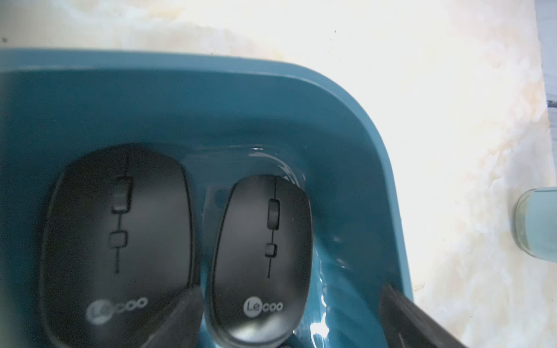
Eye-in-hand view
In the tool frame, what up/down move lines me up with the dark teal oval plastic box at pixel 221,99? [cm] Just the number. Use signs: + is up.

8.0

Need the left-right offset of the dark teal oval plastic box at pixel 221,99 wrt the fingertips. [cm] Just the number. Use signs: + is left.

2.6

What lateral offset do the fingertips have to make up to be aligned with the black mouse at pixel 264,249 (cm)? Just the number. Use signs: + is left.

1.0

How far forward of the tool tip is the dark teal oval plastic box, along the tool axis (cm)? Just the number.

2.3

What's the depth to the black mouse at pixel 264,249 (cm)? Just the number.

9.7

